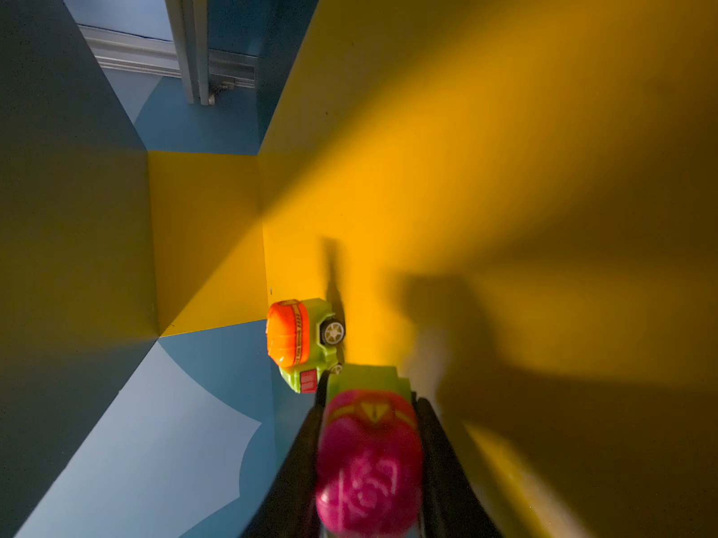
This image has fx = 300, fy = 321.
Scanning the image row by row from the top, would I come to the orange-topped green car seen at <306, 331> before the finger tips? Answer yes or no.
Yes

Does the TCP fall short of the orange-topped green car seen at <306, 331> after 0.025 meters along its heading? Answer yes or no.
Yes

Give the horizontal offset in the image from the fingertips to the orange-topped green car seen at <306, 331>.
Left: 0.026 meters

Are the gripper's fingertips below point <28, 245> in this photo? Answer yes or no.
Yes

